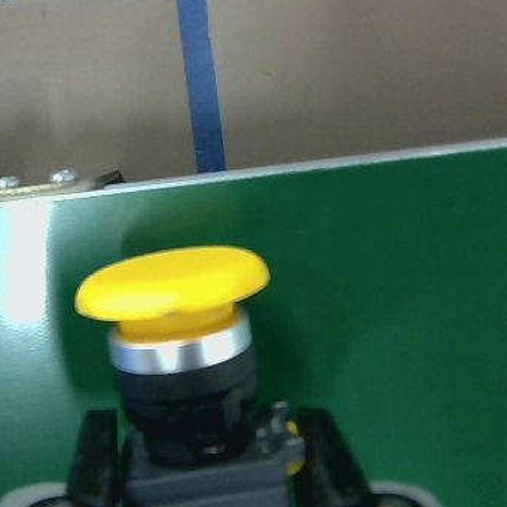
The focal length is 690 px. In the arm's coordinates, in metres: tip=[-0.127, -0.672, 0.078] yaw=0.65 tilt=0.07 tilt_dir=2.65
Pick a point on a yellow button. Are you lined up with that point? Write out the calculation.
Yellow button: pixel (174, 295)
Going straight down, the gripper lands at: (216, 449)
Gap right in the image ≈ -0.008 m
Gap up in the image ≈ 0.040 m
Image right, in the arm's axes = (cos(yaw), sin(yaw)) = (cos(0.65), sin(0.65)) = (0.796, 0.605)
Image up, in the arm's axes = (-sin(yaw), cos(yaw)) = (-0.605, 0.796)
Move = gap right * image right + gap up * image up = -0.008 * (0.796, 0.605) + 0.040 * (-0.605, 0.796) = (-0.031, 0.027) m
Goal = tip + move = (-0.127, -0.672) + (-0.031, 0.027) = (-0.158, -0.645) m
Distance to move = sqrt((-0.031)^2 + 0.027^2) = 0.041 m
Lined up (within 0.02 m)? 0.041 >= 0.02, so no
